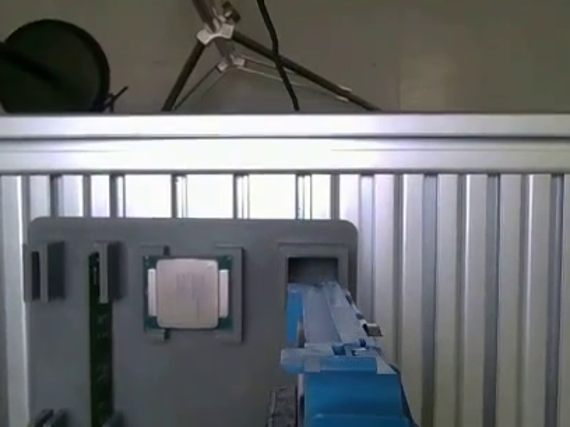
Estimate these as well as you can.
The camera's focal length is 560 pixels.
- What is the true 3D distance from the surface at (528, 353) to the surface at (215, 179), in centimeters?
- approx 23 centimeters
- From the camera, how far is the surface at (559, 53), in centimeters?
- I'd say 116 centimeters.
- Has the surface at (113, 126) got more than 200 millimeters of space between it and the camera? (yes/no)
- Yes.
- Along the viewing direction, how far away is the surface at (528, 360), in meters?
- Close to 0.35 meters.
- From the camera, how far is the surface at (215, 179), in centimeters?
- The camera is 35 centimeters from the surface at (215, 179).
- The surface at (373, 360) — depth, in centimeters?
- The surface at (373, 360) sits about 13 centimeters away.
